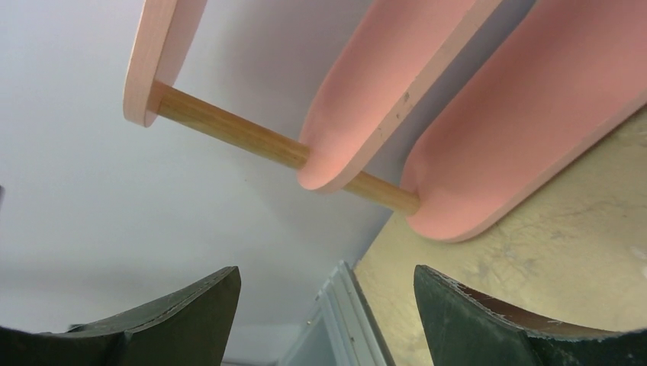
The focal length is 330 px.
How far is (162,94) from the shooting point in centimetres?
28.8

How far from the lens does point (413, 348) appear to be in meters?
0.396

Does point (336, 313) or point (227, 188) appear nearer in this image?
point (227, 188)

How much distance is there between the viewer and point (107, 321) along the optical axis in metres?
0.078

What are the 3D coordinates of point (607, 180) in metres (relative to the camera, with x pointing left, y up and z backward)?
(-0.239, 0.006, -0.280)

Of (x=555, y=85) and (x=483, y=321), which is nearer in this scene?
(x=483, y=321)

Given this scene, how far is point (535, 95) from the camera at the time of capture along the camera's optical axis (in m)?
0.336

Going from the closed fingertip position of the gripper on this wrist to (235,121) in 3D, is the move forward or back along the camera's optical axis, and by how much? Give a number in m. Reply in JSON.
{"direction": "forward", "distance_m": 0.181}

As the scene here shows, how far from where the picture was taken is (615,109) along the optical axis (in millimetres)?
268

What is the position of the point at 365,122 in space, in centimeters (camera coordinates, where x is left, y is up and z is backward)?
(-3.0, 5.3, -27.2)

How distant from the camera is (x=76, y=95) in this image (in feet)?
1.239

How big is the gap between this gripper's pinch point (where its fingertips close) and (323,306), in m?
0.472

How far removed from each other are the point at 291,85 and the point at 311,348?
0.449m

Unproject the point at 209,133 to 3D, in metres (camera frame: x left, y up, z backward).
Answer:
(0.118, 0.053, -0.325)

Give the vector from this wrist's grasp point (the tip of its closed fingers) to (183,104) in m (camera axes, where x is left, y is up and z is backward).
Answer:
(0.133, 0.113, -0.159)

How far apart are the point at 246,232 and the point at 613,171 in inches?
17.77

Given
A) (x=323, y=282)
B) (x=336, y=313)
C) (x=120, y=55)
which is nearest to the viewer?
(x=120, y=55)

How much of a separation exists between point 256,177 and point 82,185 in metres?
0.224

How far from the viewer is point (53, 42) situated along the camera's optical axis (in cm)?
34.9

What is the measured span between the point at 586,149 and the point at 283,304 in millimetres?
514

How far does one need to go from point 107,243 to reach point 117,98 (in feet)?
0.710

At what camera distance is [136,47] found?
19.7 centimetres

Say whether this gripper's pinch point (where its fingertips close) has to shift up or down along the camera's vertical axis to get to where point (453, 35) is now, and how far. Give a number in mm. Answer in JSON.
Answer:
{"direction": "up", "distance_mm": 135}

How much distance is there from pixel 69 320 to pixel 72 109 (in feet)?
1.165

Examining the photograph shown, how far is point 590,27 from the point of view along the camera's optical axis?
0.310m

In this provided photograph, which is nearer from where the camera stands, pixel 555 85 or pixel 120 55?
pixel 555 85

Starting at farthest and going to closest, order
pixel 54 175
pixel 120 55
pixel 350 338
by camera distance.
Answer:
pixel 350 338
pixel 54 175
pixel 120 55
